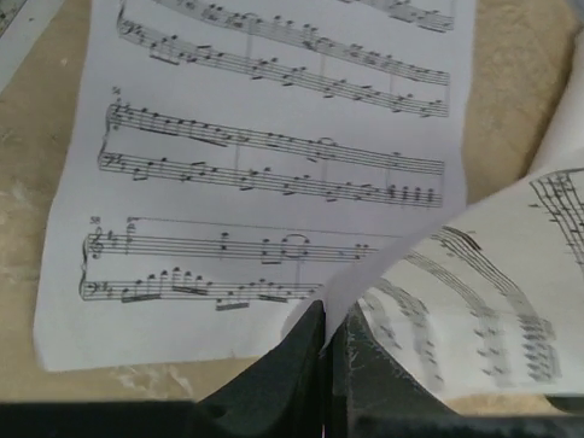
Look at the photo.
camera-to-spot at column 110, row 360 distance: 23 cm
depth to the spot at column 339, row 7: 26 cm
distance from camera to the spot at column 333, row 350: 10 cm
